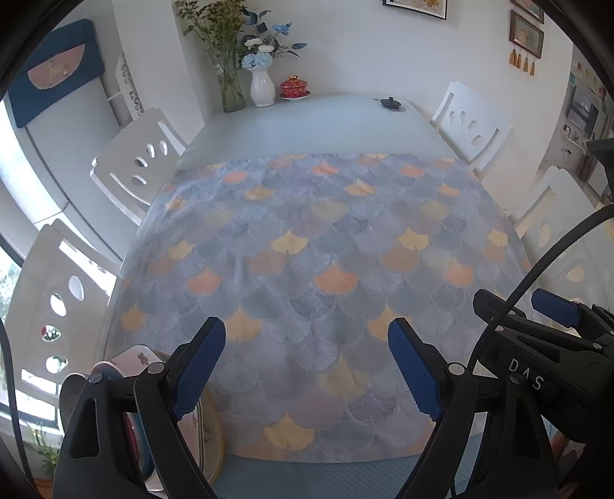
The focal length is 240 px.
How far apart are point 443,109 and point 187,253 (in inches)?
37.30

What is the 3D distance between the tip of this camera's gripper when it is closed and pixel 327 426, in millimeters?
178

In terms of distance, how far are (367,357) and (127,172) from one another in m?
0.680

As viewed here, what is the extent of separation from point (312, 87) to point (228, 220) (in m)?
0.736

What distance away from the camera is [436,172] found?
17.85 inches

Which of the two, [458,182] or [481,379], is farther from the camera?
[458,182]

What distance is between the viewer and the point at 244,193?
443mm

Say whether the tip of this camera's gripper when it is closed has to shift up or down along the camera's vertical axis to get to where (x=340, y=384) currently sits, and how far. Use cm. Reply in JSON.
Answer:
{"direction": "down", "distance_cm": 11.3}

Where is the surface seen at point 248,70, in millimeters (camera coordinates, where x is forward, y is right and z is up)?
(657, -210, 689)

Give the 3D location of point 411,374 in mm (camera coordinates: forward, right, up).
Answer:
(82, 45, -49)

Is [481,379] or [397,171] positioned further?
[397,171]

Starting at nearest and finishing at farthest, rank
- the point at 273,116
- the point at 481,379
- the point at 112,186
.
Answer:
the point at 481,379, the point at 112,186, the point at 273,116

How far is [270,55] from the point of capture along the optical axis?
0.582m

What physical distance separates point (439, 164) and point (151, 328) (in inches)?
26.42

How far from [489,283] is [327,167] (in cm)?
38.3

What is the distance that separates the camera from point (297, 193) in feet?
1.407

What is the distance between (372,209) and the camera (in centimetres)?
39.0

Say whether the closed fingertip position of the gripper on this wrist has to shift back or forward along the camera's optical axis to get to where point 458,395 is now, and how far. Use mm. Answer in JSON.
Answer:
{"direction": "back", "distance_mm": 75}

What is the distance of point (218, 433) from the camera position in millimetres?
187

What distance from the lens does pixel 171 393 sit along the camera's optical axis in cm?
6.2

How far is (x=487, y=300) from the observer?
12.0cm

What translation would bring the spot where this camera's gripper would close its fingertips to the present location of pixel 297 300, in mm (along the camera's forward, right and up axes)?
(176, -9, -23)

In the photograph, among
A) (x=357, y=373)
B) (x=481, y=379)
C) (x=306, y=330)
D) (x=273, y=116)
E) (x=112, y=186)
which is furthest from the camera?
(x=273, y=116)

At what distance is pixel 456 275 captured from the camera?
30.4 centimetres

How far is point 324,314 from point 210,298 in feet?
0.531

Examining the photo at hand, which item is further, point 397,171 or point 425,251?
point 397,171

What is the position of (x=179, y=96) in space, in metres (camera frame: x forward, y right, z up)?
(0.609, -0.447, 0.569)
